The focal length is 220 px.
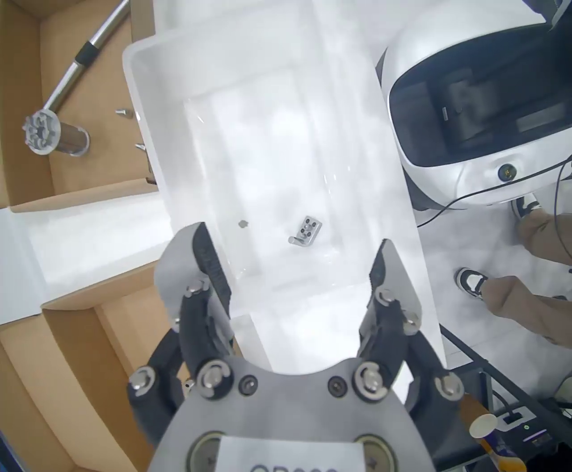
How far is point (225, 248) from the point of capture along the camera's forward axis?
1.016ft

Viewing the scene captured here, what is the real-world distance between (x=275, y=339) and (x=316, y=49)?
0.417m

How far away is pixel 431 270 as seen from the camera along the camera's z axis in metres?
0.902

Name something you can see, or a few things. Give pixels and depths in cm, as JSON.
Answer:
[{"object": "bracket", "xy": [305, 231], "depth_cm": 30.4}]

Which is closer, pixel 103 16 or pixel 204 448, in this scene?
pixel 204 448

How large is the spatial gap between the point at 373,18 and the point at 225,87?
637 millimetres

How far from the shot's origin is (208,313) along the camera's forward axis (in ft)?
0.277

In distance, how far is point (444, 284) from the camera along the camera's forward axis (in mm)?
910

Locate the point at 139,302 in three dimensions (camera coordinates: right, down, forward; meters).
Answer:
(-0.220, 0.101, 0.327)

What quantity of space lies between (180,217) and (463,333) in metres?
1.270

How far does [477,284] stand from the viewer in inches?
32.86

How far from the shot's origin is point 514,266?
0.899m

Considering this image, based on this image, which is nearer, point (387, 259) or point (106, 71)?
point (387, 259)

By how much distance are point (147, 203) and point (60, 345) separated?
0.236 meters

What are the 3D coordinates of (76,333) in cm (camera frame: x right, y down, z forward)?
(-30.7, 14.4, 30.1)

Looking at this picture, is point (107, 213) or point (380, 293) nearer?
point (380, 293)

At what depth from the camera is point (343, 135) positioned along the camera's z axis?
0.287 m

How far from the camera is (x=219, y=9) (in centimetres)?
27.1
